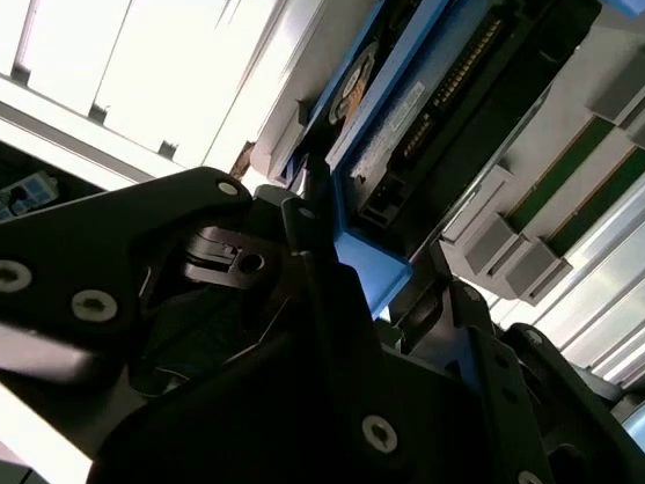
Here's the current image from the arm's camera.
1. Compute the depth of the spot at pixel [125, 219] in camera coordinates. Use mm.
83 millimetres
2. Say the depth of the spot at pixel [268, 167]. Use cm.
25.4 centimetres
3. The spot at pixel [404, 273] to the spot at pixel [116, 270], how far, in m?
0.067 metres
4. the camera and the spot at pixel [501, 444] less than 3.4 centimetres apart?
No
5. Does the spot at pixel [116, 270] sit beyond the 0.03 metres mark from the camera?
Yes
